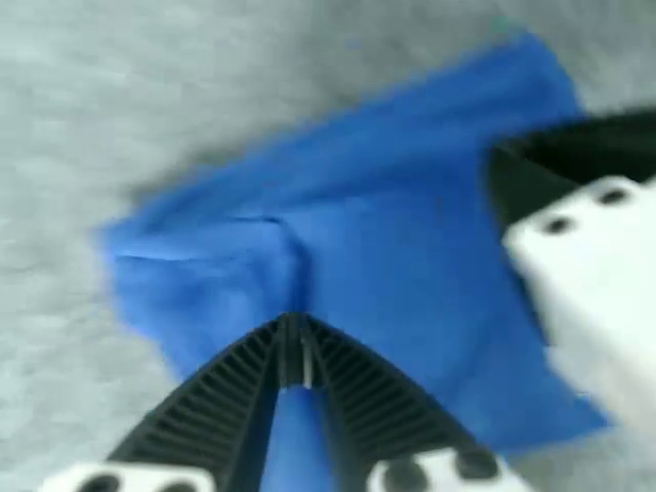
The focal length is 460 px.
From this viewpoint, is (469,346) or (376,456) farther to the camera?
(469,346)

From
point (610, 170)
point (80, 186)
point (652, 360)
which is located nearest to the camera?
point (652, 360)

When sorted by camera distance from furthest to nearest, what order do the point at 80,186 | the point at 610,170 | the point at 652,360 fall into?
the point at 80,186 → the point at 610,170 → the point at 652,360

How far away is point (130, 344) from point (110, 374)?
17 millimetres

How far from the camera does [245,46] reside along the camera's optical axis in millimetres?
176

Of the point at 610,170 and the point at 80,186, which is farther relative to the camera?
the point at 80,186

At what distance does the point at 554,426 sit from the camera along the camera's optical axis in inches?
8.10

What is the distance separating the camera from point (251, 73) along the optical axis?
177 millimetres

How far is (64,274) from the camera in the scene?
0.197 meters

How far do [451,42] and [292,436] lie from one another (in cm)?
17.6

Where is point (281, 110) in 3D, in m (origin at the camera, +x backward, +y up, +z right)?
(-0.179, 0.053, -0.017)

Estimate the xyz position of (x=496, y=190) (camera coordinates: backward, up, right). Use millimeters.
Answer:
(-119, 15, 44)

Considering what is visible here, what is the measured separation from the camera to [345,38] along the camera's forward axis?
17.3 cm

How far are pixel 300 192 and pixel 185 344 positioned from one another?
0.084m

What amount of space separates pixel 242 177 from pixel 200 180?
0.017 m

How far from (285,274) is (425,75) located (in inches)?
3.75

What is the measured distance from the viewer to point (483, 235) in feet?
0.610

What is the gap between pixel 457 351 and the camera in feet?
0.650

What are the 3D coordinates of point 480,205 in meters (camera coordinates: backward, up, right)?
(-0.183, 0.016, 0.061)

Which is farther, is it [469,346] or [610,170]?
[469,346]

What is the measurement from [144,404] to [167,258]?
0.230ft

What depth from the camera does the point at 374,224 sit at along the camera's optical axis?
18.8 centimetres

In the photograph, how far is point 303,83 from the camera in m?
0.177
